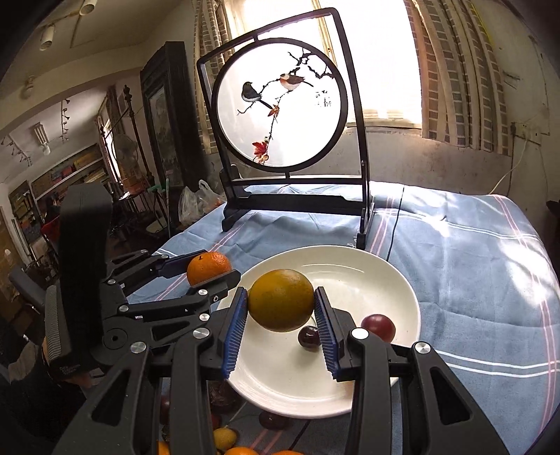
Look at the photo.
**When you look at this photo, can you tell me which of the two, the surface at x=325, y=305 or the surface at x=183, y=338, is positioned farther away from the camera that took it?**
surface at x=325, y=305

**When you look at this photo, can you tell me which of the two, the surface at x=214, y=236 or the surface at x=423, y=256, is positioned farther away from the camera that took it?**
surface at x=214, y=236

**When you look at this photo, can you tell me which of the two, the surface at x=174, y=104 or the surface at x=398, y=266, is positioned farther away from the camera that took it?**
surface at x=174, y=104

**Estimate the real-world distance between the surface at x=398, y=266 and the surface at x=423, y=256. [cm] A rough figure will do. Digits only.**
6

